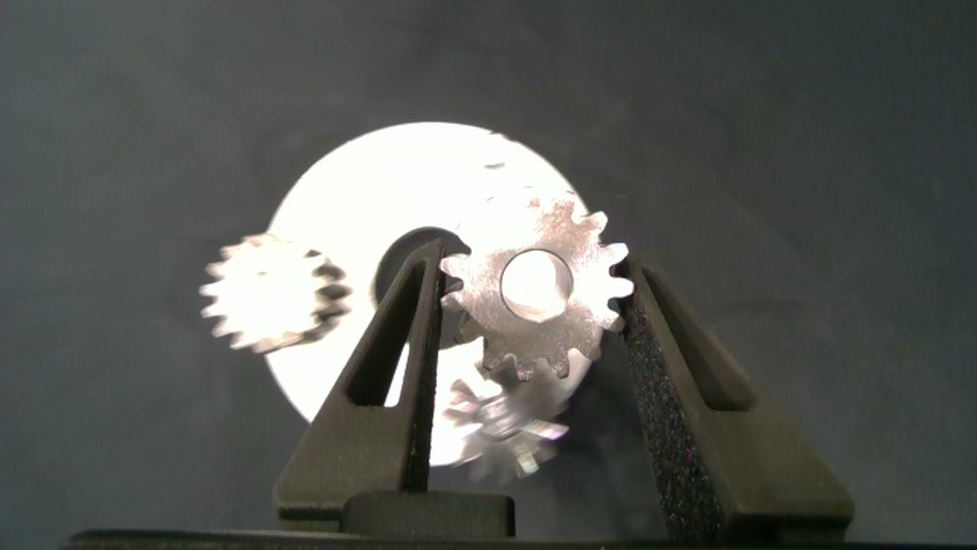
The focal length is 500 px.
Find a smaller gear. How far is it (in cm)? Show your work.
Location: (533, 294)
Edges: (478, 214), (599, 352)
Apparent size = sqrt((599 - 478)**2 + (352 - 214)**2) = 184 px
Physical size ~ 3.8 cm
Depth = focal length * physical size / apparent size = 500 * 3.8 / 184 = 10.3 cm
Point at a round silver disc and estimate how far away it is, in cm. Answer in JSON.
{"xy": [367, 182], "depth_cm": 21.4}
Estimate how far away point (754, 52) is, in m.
0.219
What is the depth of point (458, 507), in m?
0.062
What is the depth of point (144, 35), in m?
0.228
